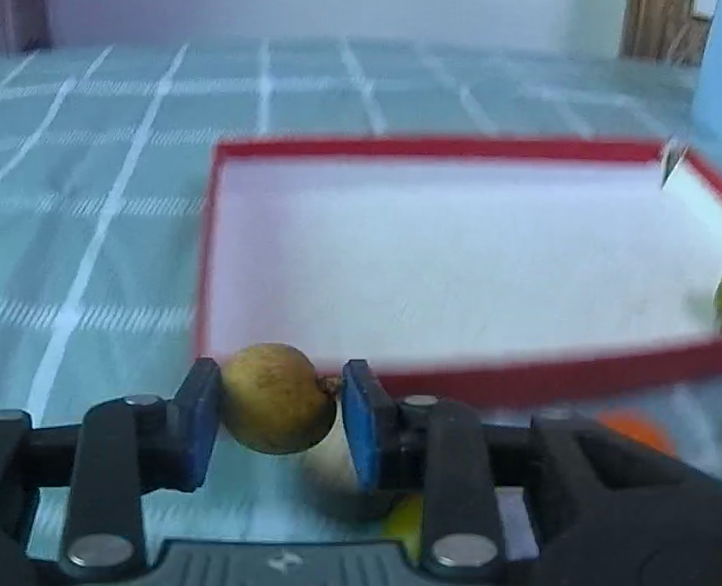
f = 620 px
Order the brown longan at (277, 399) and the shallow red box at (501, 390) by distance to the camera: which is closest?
the brown longan
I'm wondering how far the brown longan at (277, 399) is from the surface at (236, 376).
1.1 centimetres
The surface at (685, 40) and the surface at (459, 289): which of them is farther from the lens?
the surface at (685, 40)
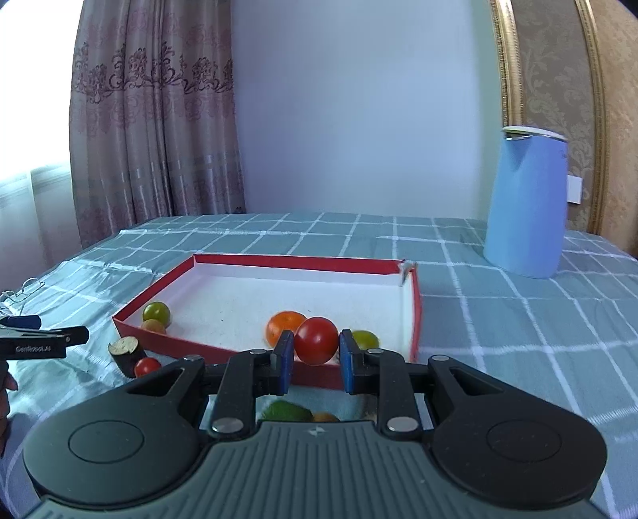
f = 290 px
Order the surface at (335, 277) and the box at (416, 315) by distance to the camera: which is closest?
the box at (416, 315)
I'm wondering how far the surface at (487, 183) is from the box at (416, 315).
91.0 centimetres
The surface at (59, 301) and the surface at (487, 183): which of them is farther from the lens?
the surface at (487, 183)
